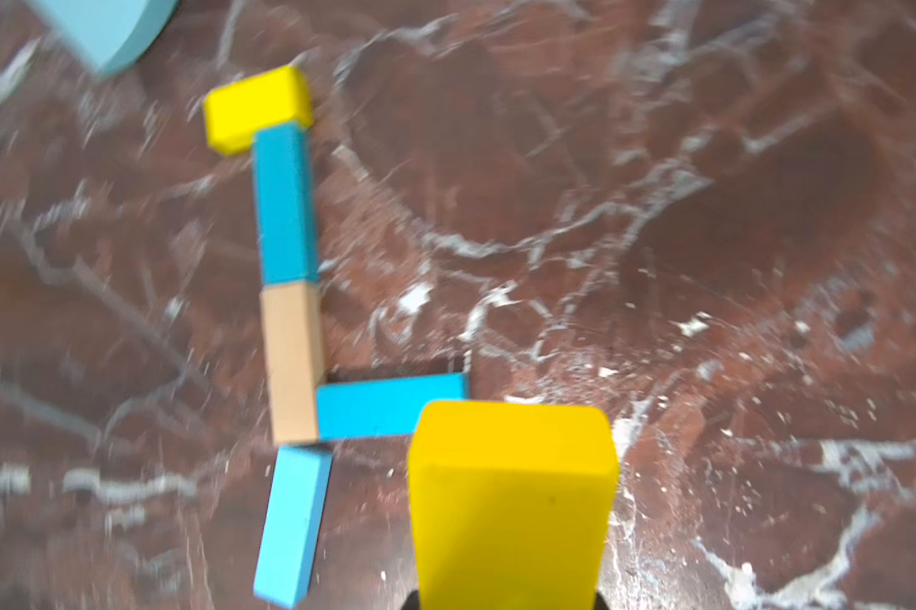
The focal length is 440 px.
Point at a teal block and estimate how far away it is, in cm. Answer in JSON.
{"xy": [302, 468], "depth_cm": 25.9}
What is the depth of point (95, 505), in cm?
30.7
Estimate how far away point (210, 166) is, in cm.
29.1
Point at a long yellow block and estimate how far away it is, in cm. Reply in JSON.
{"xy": [512, 471], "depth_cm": 6.4}
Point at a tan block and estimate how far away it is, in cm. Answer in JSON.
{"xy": [289, 302], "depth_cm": 26.2}
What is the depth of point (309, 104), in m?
0.274
